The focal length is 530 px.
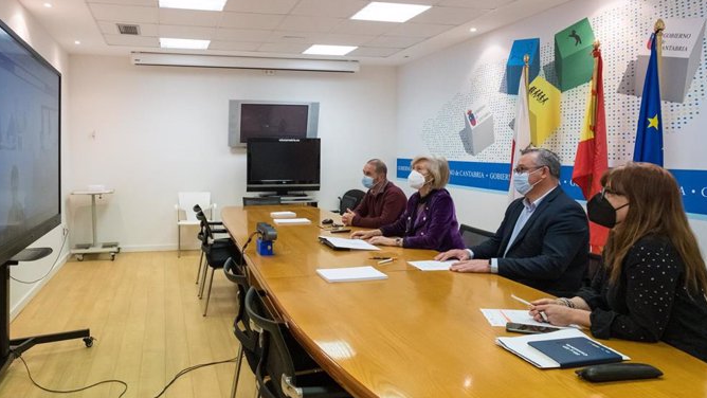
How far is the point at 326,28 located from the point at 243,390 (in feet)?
12.8

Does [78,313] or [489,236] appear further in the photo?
[78,313]

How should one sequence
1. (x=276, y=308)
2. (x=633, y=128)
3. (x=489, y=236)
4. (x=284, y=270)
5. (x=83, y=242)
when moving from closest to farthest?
(x=276, y=308)
(x=284, y=270)
(x=489, y=236)
(x=633, y=128)
(x=83, y=242)

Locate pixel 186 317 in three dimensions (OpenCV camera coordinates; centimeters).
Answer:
(-139, 99, 444)

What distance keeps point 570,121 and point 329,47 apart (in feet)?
10.8

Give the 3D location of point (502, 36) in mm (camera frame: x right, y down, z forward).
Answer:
(1599, -1747, 5682)

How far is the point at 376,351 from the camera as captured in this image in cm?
157

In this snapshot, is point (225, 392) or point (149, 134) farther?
point (149, 134)

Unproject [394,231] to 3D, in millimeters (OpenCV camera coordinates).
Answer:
(313, 248, 4066)

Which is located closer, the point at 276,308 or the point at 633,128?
the point at 276,308

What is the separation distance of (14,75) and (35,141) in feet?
1.88

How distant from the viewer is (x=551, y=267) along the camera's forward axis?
257cm

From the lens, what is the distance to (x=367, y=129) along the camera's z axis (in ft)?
27.3

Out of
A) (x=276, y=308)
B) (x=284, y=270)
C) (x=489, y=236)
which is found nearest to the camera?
(x=276, y=308)

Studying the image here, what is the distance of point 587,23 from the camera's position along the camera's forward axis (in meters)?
4.50

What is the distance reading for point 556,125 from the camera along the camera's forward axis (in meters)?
4.85

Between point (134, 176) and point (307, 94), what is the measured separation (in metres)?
2.73

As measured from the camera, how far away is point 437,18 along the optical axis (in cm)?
522

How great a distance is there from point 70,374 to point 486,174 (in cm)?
448

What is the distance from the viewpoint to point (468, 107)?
6.33m

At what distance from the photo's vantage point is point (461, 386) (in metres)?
1.35

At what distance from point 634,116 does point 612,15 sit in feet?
2.91

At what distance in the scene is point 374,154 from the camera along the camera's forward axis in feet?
27.5
